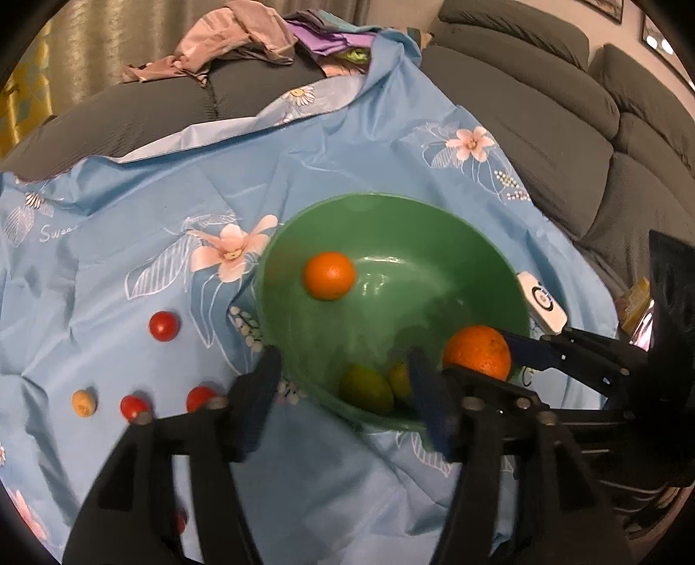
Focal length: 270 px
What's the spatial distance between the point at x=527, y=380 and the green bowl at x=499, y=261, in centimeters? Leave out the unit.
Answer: 12.6
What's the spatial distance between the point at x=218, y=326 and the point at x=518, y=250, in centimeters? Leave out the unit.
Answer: 43.1
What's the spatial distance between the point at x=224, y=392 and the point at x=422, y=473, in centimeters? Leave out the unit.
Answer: 16.6
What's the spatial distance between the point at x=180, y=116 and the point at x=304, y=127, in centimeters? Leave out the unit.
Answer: 25.2
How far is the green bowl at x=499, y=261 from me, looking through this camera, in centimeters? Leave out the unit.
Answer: 20.9
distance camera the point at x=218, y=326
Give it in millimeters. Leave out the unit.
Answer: 202
